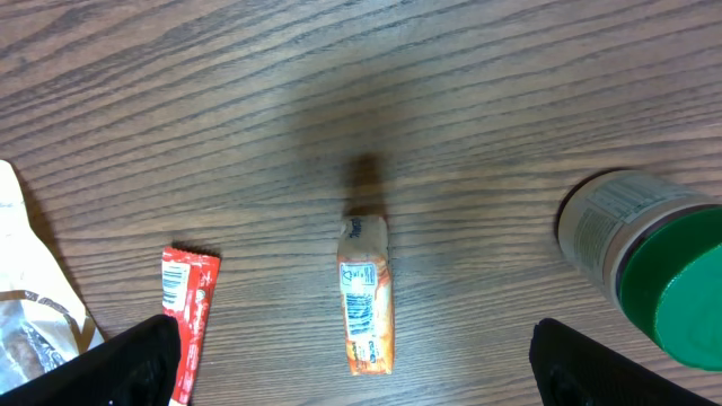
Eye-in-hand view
Question: If I wanted my jaws lined up with the red stick packet, how far would I slide sideways?
Answer: 10.6 cm to the left.

Question: The distance from the gripper fingertips to the green lid is what?
Answer: 12.9 cm.

Question: By how much should the gripper move forward to bring its tips level with the jar?
Answer: 7.1 cm.

Question: Is the gripper going to be short of the red stick packet even after moving 17 cm in the direction it points?
Answer: No.

Question: In this wrist-cam shot, is the jar on the left or the right side of the fingers?
Answer: Right.

